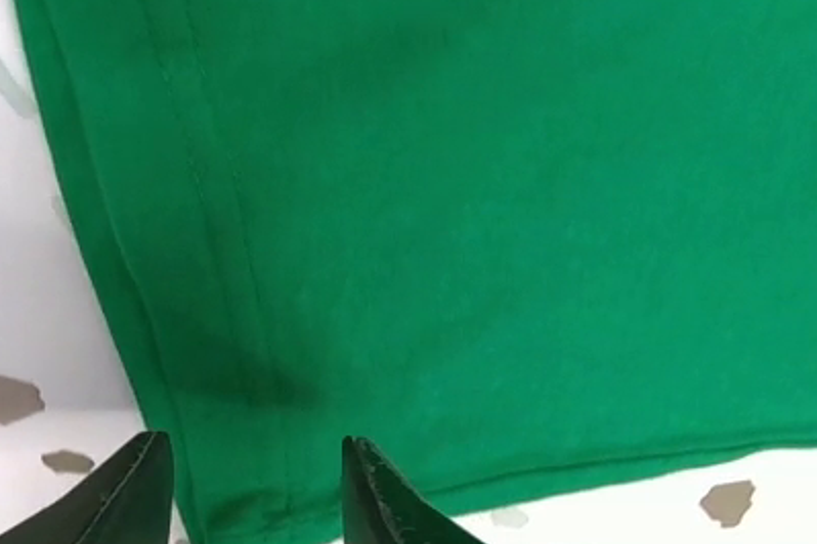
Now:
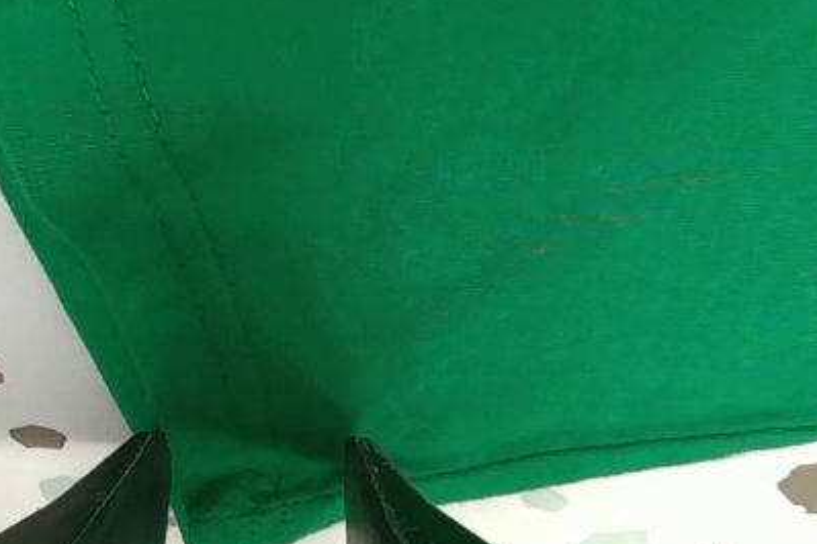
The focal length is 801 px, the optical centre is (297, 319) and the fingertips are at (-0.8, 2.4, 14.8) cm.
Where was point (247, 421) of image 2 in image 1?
[264, 444]
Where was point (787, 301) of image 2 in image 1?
[711, 342]
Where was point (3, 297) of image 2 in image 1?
[57, 330]
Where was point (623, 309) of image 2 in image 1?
[584, 347]
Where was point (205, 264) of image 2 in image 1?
[246, 302]
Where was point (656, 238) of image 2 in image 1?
[613, 287]
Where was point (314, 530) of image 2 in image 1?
out of view
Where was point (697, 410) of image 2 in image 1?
[639, 434]
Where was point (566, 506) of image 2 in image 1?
[527, 523]
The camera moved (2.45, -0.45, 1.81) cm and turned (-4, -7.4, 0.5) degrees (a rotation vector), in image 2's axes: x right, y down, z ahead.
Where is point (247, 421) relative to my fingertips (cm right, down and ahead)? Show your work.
Same point in image 1: (264, 444)
Lens distortion: small
Corrected for the turn = (264, 444) rotated by (4, 7.4, -0.5) degrees = (368, 387)
Shift in x = 368 - 247 = 121 px
Pixels from centre = 368 - 297 = 71 px
Depth = (focal length × move right - pixels from centre × move ahead) / shift = (801 × 2.45 - 71 × 1.81) / 121 = (1962.45 - 128.51) / 121 = 1833.94 / 121 = 15.2 cm
Right of the camera = (x - centre x) × depth / focal length = (247 - 297) × 15.2 / 801 = -0.9 cm
Down from the camera = (y - centre y) × depth / focal length = (421 - 319) × 15.2 / 801 = 1.9 cm
Offset = (right, down, depth) - fingertips = (-0.9, 1.9, 15.2) - (-0.8, 2.4, 14.8) = (-0.1, -0.5, 0.4) cm
Between the fingers? maybe
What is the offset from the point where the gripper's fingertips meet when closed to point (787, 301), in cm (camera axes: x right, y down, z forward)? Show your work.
Same point in image 1: (711, 342)
Lens distortion: small
Corrected for the turn = (711, 342) rotated by (4, 7.4, -0.5) degrees = (853, 281)
Shift in x = 853 - 787 = 66 px
Pixels from centre = 853 - 297 = 556 px
Depth = (focal length × move right - pixels from centre × move ahead) / shift = (801 × 2.45 - 556 × 1.81) / 66 = (1962.45 - 1006.36) / 66 = 956.09 / 66 = 14.5 cm
Right of the camera = (x - centre x) × depth / focal length = (787 - 297) × 14.5 / 801 = 8.9 cm
Down from the camera = (y - centre y) × depth / focal length = (301 - 319) × 14.5 / 801 = -0.3 cm
Offset = (right, down, depth) - fingertips = (8.9, -0.3, 14.5) - (-0.8, 2.4, 14.8) = (9.7, -2.7, -0.3) cm
Between the fingers? no
